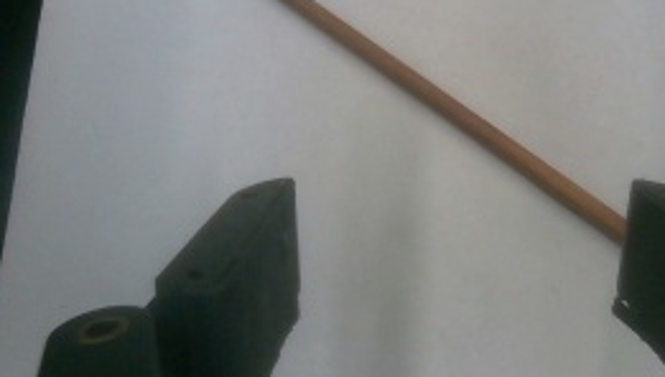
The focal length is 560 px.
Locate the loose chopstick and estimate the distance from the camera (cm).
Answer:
(380, 64), 17.0 cm

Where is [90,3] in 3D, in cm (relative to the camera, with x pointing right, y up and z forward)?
(-6.7, 5.2, 16.5)

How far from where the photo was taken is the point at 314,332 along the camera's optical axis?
159 millimetres

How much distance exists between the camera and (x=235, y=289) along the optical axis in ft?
0.244

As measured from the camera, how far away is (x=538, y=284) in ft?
0.549

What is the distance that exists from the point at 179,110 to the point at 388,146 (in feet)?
0.200

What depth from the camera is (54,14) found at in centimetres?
16.4

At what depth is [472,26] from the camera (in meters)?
0.177

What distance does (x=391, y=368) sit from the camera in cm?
16.0

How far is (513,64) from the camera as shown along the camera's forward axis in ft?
0.580

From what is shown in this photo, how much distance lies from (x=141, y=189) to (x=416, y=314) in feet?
0.279

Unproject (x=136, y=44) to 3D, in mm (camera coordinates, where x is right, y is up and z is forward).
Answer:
(-55, 41, 165)

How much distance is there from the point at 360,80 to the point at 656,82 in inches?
4.18

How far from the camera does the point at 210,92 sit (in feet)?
0.542
